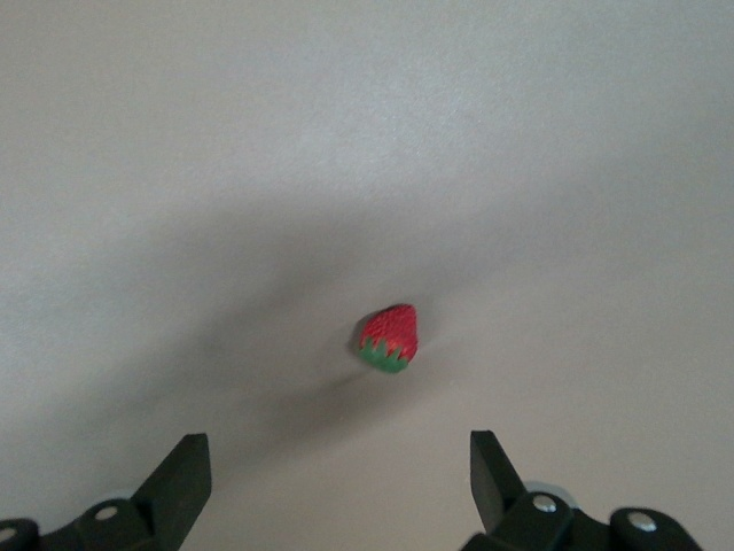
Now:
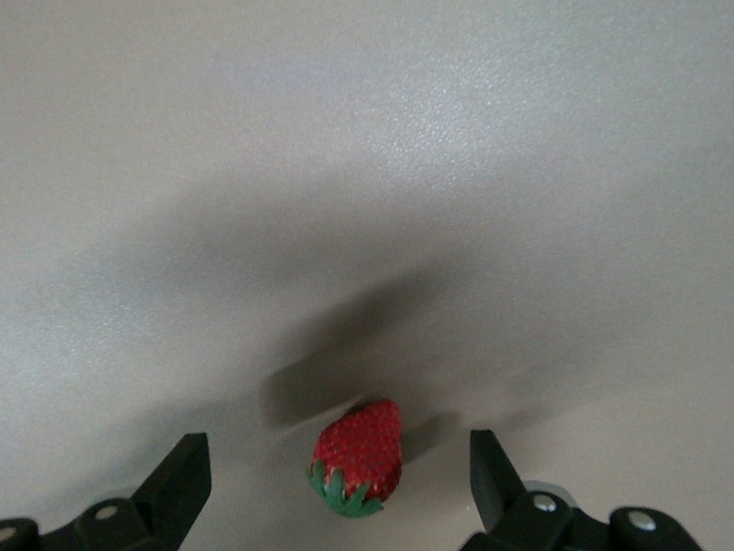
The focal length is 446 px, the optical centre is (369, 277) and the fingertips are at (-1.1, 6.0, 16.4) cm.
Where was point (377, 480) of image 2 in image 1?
[406, 347]
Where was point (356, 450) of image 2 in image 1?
[392, 330]
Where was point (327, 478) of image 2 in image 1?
[375, 345]
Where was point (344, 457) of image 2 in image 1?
[386, 333]
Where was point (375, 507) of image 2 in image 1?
[404, 364]
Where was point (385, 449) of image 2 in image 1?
[410, 330]
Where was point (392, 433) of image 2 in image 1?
[413, 322]
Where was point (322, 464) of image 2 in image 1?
[371, 338]
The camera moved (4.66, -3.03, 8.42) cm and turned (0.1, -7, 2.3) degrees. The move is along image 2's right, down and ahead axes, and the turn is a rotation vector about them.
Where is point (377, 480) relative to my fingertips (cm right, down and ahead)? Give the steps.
In image 1: (406, 347)
Lens distortion: small
Without the rotation = (406, 347) rotated by (-0.1, 7, -2.3) degrees = (465, 346)
Parallax in y = 346 - 480 = -134 px
Pixels from centre = 346 - 277 = 69 px
Depth = (focal length * move down - pixels from centre * move ahead) / parallax = (446 * (-3.03) - 69 * 8.42) / (-134) = (-1351.38 - 580.98) / (-134) = -1932.36 / (-134) = 14.4 cm
Right of the camera = (x - centre x) * depth / focal length = (377 - 369) * 14.4 / 446 = 0.3 cm
Down from the camera = (y - centre y) * depth / focal length = (480 - 277) * 14.4 / 446 = 6.6 cm
From the fingertips = (right, down, depth) - fingertips = (0.3, 6.6, 14.4) - (-1.1, 6.0, 16.4) = (1.4, 0.6, -2.0) cm
Between the fingers? yes
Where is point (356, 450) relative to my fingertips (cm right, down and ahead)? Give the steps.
In image 1: (392, 330)
Lens distortion: small
Without the rotation = (392, 330) rotated by (-0.1, 7, -2.3) degrees = (449, 329)
Parallax in y = 329 - 450 = -121 px
Pixels from centre = 329 - 277 = 52 px
Depth = (focal length * move down - pixels from centre * move ahead) / parallax = (446 * (-3.03) - 52 * 8.42) / (-121) = (-1351.38 - 437.84) / (-121) = -1789.22 / (-121) = 14.8 cm
Right of the camera = (x - centre x) * depth / focal length = (356 - 369) * 14.8 / 446 = -0.4 cm
Down from the camera = (y - centre y) * depth / focal length = (450 - 277) * 14.8 / 446 = 5.7 cm
From the fingertips = (right, down, depth) - fingertips = (-0.4, 5.7, 14.8) - (-1.1, 6.0, 16.4) = (0.7, -0.3, -1.6) cm
Between the fingers? yes
